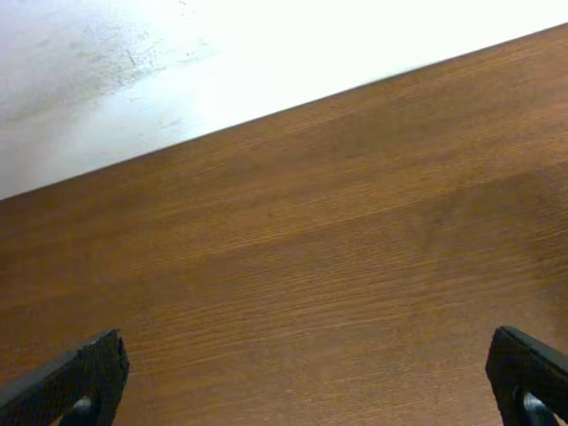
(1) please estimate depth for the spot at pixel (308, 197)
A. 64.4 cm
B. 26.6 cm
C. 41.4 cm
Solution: C. 41.4 cm
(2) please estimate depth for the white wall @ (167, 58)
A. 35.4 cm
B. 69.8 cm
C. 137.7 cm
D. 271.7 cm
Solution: A. 35.4 cm
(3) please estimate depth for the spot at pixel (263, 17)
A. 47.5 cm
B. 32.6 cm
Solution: B. 32.6 cm
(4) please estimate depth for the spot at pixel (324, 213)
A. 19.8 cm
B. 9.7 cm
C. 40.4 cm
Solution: C. 40.4 cm
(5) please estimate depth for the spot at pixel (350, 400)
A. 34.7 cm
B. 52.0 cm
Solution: A. 34.7 cm
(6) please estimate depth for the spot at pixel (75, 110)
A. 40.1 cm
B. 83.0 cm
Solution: A. 40.1 cm
